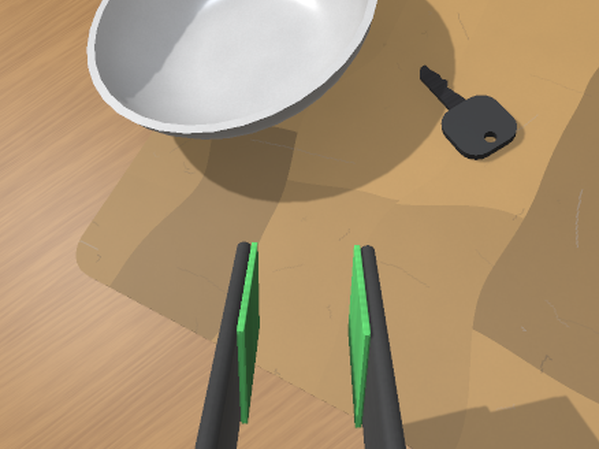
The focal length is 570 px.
[request] What is the projected distance from the fingertips to the key along the approach direction (inches)?
[reply] 2.9 inches
[request] Estimate how far the key sits to the left or right of the gripper tips. Use inches.
[reply] 2.1 inches right
[request] What's the lateral misalignment of the bowl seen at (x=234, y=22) relative to the jaws (inches)?
[reply] 1.2 inches left
